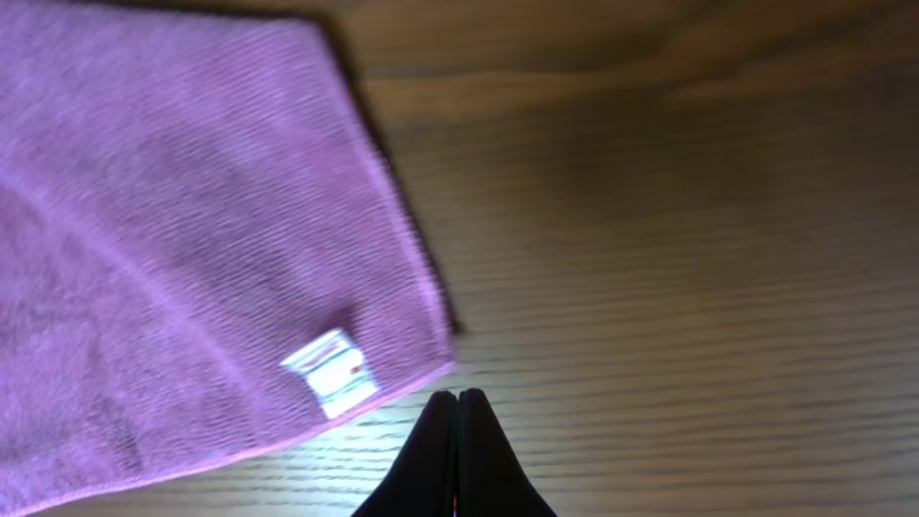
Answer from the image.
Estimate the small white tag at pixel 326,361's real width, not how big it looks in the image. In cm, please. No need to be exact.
2 centimeters
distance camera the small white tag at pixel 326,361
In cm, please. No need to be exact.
17 centimeters
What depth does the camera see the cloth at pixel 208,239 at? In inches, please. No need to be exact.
7 inches
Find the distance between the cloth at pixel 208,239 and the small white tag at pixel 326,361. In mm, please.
61 millimeters
